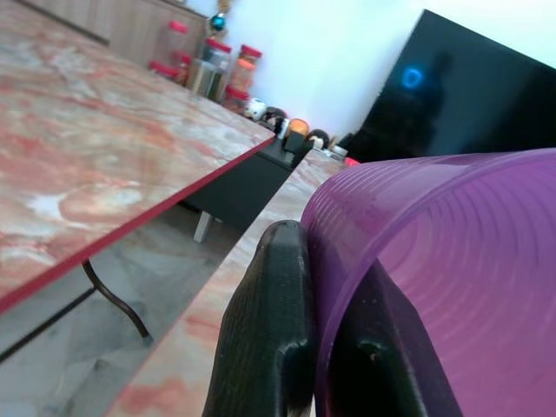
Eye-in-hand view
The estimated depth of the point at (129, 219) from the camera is 36.1 cm.
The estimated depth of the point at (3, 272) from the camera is 24.7 cm.
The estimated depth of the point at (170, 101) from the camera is 80.4 cm.
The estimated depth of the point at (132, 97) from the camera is 70.9 cm.
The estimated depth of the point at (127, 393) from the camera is 21.5 cm.
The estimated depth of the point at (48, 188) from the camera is 35.0 cm.
